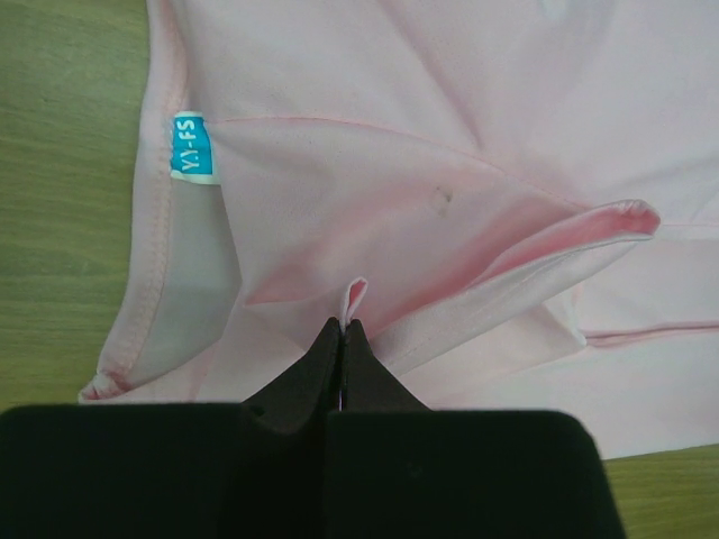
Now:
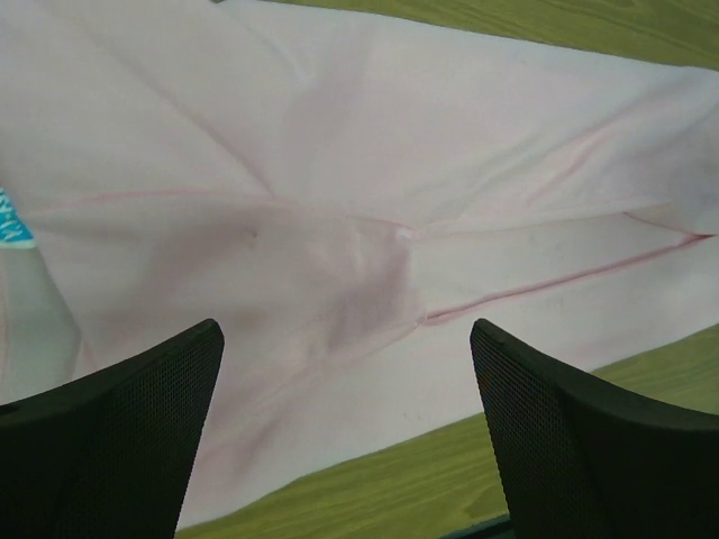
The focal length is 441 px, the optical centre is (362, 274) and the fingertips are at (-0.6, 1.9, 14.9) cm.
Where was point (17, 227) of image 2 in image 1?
[196, 158]
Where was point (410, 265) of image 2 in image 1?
[604, 270]
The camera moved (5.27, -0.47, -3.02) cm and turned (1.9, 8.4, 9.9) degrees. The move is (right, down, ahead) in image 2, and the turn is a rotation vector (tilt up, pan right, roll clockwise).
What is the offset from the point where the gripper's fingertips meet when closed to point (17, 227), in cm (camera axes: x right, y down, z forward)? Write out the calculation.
Same point in image 1: (196, 158)
Lens distortion: small
With the camera's turn undone = (196, 158) rotated by (-1.9, -8.4, -9.9) degrees = (101, 204)
Parallax in x = 101 - 17 = 84 px
Pixels from centre = 101 - 362 = -261 px
Depth = (focal length * move right - pixels from centre * move ahead) / parallax = (441 * 5.27 - (-261) * (-3.02)) / 84 = (2324.07 - 788.22) / 84 = 1535.85 / 84 = 18.3 cm
Right of the camera ≈ -14.5 cm
Down from the camera ≈ -2.0 cm
From the fingertips = (right, down, depth) - fingertips = (-14.5, -2.0, 18.3) - (-0.6, 1.9, 14.9) = (-13.9, -3.9, 3.4) cm
Would closing now pinch that exact spot? no
